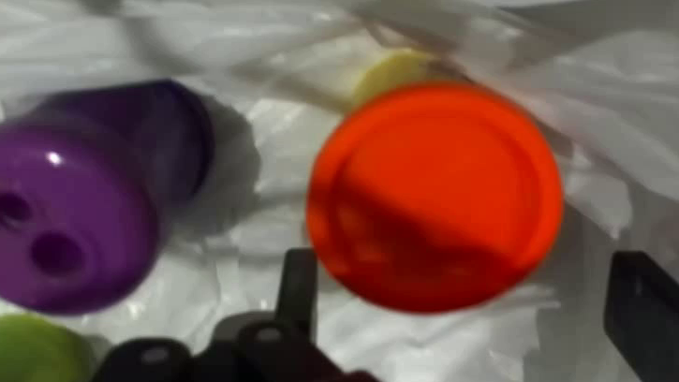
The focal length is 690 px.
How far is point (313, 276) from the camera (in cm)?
14.6
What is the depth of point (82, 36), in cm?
14.1
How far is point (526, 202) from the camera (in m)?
0.14
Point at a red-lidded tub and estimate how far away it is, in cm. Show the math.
Location: (435, 198)
Edge pixels: (327, 139), (543, 259)
Size in the image = √((543 − 327)² + (259 − 139)²) = 247 px
Actual size ≈ 5.0 cm
Depth = focal length × actual size / size in the image = 690 × 5.0 / 247 = 14.0 cm
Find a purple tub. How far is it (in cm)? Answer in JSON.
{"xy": [51, 217], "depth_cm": 13.9}
